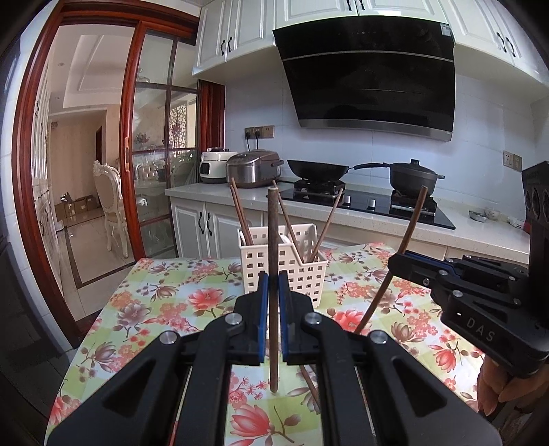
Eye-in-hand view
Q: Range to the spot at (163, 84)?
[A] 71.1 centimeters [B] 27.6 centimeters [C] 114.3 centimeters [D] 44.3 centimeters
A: C
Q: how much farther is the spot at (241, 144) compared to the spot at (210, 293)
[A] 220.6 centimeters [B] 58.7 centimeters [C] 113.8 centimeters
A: C
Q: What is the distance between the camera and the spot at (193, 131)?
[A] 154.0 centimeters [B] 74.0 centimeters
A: A
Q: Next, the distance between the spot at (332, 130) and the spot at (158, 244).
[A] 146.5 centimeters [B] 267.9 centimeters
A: A
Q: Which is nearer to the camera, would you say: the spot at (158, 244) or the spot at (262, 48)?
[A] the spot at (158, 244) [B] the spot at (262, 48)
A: B
